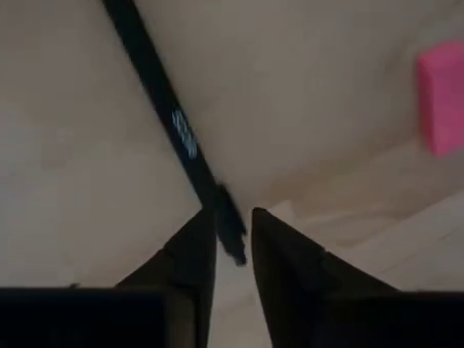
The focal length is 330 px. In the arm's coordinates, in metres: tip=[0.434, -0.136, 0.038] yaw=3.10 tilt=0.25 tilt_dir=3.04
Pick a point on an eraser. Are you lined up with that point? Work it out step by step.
Eraser: pixel (445, 77)
Spot straight below the gripper: (205, 175)
Error right in the picture ≈ 0.111 m
Error up in the picture ≈ 0.042 m
Picture right, in the arm's axes = (cos(yaw), sin(yaw)) = (cos(3.10), sin(3.10)) = (-0.999, 0.042)
Picture up, in the arm's axes = (-sin(yaw), cos(yaw)) = (-0.042, -0.999)
Move = error right * picture right + error up * picture up = 0.111 * (-0.999, 0.042) + 0.042 * (-0.042, -0.999) = (-0.113, -0.037) m
Goal = tip + move = (0.434, -0.136) + (-0.113, -0.037) = (0.321, -0.173) m
Distance to move = sqrt((-0.113)^2 + (-0.037)^2) = 0.119 m
Lined up (within 0.02 m)? 0.119 >= 0.02, so no
